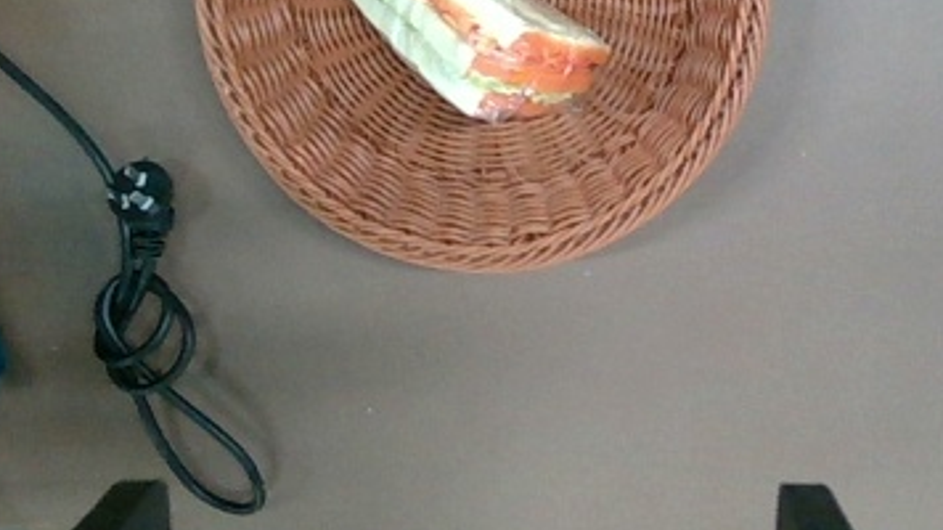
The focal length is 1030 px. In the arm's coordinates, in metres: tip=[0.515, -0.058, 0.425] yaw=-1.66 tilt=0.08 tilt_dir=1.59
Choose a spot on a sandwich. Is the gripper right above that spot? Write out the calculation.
Sandwich: pixel (467, 14)
Where the gripper would land: (588, 135)
Error right in the picture ~ -0.049 m
Error up in the picture ~ 0.069 m
Picture right, in the arm's axes = (cos(yaw), sin(yaw)) = (cos(-1.66), sin(-1.66)) = (-0.089, -0.996)
Picture up, in the arm's axes = (-sin(yaw), cos(yaw)) = (0.996, -0.089)
Move = error right * picture right + error up * picture up = -0.049 * (-0.089, -0.996) + 0.069 * (0.996, -0.089) = (0.073, 0.043) m
Target = tip + move = (0.515, -0.058) + (0.073, 0.043) = (0.588, -0.015) m
Distance to move = sqrt(0.073**2 + 0.043**2) = 0.085 m
Lined up (within 0.02 m)? 0.085 >= 0.02, so no
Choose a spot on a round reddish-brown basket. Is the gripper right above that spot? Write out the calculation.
Round reddish-brown basket: pixel (274, 51)
Where the gripper would land: (588, 135)
Error right in the picture ~ -0.170 m
Error up in the picture ~ 0.047 m
Picture right, in the arm's axes = (cos(yaw), sin(yaw)) = (cos(-1.66), sin(-1.66)) = (-0.089, -0.996)
Picture up, in the arm's axes = (-sin(yaw), cos(yaw)) = (0.996, -0.089)
Move = error right * picture right + error up * picture up = -0.170 * (-0.089, -0.996) + 0.047 * (0.996, -0.089) = (0.062, 0.165) m
Target = tip + move = (0.515, -0.058) + (0.062, 0.165) = (0.577, 0.107) m
Distance to move = sqrt(0.062**2 + 0.165**2) = 0.176 m
Lined up (within 0.02 m)? 0.176 >= 0.02, so no
